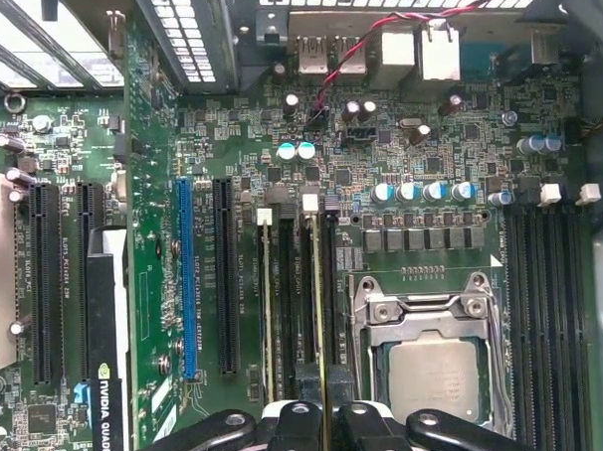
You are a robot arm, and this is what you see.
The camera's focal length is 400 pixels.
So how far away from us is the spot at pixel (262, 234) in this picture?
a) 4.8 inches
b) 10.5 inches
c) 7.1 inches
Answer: c
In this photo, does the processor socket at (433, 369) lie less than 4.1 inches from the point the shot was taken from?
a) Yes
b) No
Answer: b
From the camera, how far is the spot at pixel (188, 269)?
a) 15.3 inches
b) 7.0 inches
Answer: b
